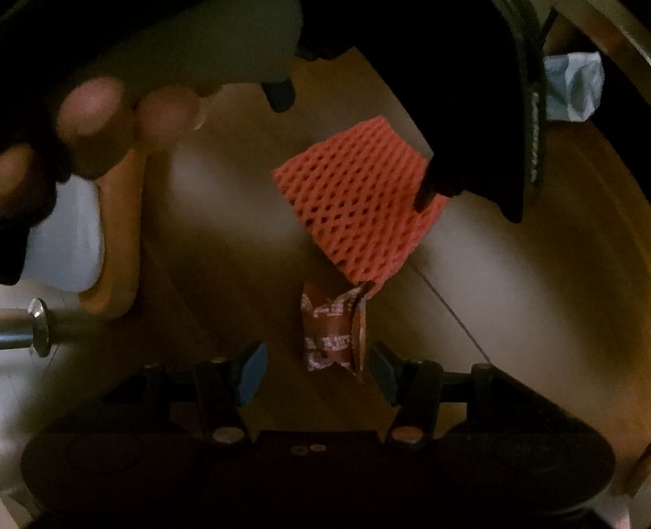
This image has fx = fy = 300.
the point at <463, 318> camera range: 177 millimetres.
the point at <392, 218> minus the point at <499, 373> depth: 89 millimetres.
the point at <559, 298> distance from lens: 163 millimetres.
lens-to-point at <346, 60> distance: 208 millimetres.
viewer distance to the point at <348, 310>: 182 millimetres.
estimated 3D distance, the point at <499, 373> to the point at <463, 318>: 104 millimetres.
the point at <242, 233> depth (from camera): 226 millimetres.
